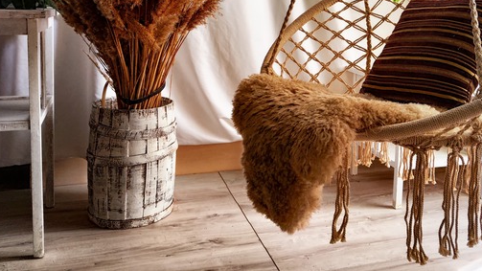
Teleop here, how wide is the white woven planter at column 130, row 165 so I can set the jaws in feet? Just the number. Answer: 0.9
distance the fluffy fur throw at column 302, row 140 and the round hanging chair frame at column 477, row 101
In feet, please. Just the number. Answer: 1.3
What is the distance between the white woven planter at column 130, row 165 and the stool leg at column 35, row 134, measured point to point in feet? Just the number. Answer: 1.0
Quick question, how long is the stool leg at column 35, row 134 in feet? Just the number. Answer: 2.2
